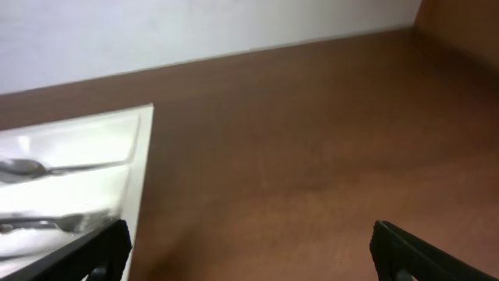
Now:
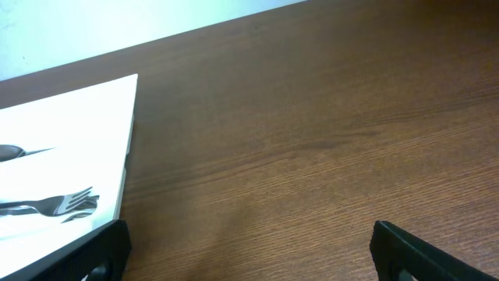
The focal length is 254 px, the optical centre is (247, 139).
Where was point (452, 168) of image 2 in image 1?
[421, 217]
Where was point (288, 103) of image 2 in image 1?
[285, 144]
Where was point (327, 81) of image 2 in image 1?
[320, 126]
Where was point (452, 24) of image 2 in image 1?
[432, 82]
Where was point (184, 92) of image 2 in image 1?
[192, 125]
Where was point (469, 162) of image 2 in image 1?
[435, 213]
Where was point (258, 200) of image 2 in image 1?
[254, 233]
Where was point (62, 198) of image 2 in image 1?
[81, 217]
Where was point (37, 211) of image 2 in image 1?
[58, 227]
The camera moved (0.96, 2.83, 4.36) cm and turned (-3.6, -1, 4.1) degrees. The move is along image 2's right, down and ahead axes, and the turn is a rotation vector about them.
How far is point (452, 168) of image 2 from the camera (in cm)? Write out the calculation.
Match in image 1: (421, 217)
Lens distortion: small
Corrected for the turn = (421, 217) rotated by (3.6, 1, -4.1) degrees = (429, 188)
Disparity in x = 429 - 452 = -23 px
Pixels from centre = 429 - 247 = 182 px
Depth = (focal length * move right - pixels from centre * move ahead) / disparity = (254 * 0.96 - 182 * 4.36) / (-23) = (243.84 - 793.52) / (-23) = -549.68 / (-23) = 23.9 cm
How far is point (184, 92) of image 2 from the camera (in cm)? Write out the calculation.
Match in image 1: (192, 125)
Lens distortion: small
Corrected for the turn = (192, 125) rotated by (3.6, 1, -4.1) degrees = (195, 113)
Disparity in y = 113 - 92 = 21 px
Pixels from centre = 113 - 139 = -26 px
Depth = (focal length * move down - pixels from centre * move ahead) / disparity = (254 * 2.83 - (-26) * 4.36) / 21 = (718.82 - (-113.36)) / 21 = 832.18 / 21 = 39.6 cm
